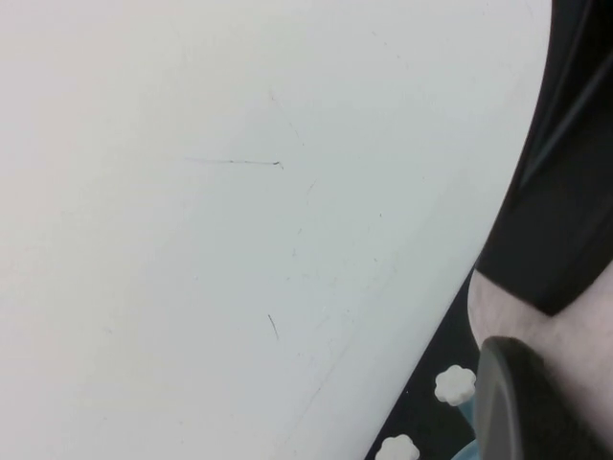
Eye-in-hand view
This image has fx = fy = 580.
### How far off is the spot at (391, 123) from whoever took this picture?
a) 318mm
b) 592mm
b

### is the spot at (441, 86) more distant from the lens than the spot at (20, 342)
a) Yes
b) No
a

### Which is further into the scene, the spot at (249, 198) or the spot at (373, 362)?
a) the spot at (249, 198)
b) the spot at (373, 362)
b

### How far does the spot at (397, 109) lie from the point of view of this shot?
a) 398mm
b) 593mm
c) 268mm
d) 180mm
b

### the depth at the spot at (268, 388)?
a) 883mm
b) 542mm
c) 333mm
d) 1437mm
b

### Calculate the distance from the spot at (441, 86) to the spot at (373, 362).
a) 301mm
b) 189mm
a

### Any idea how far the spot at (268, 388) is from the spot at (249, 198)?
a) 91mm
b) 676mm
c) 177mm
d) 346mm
c

